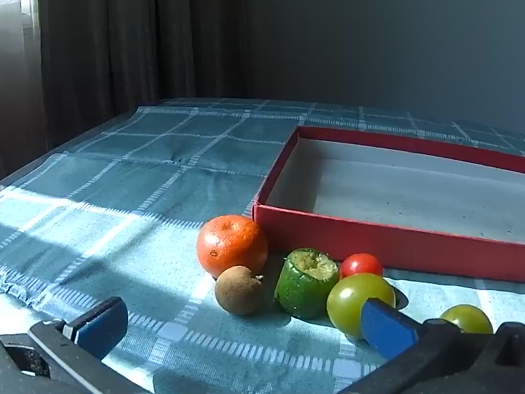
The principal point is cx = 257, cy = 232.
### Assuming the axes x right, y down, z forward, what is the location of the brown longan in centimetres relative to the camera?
-0.3, 4.0, 18.5

